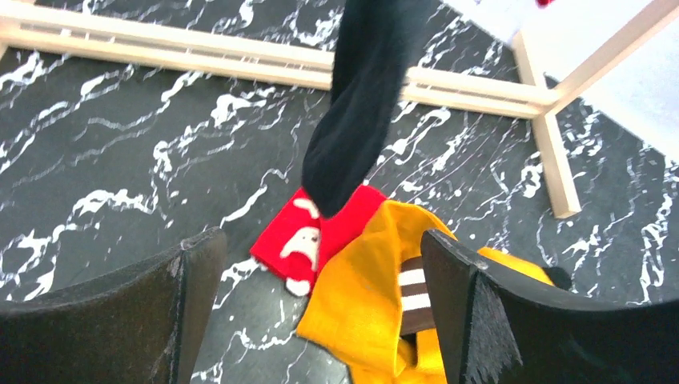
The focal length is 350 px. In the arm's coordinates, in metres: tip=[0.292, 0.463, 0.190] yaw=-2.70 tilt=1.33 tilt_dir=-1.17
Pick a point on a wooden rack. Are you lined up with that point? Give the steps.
Wooden rack: at (41, 28)
Where the gripper would land if lowered vertically: (297, 301)
Offset right in the image: about -0.255 m
Offset up in the image: about 0.238 m
Image right, in the arm's axes = (cos(yaw), sin(yaw)) = (cos(-2.70), sin(-2.70)) = (-0.904, -0.427)
Image up, in the arm's axes = (-sin(yaw), cos(yaw)) = (0.427, -0.904)
Move = offset right * image right + offset up * image up = -0.255 * (-0.904, -0.427) + 0.238 * (0.427, -0.904) = (0.332, -0.106) m
Goal = tip + move = (0.292, 0.463) + (0.332, -0.106) = (0.624, 0.357) m
Distance to move = sqrt(0.332^2 + (-0.106)^2) = 0.349 m
Lined up (within 0.02 m)? 0.349 >= 0.02, so no
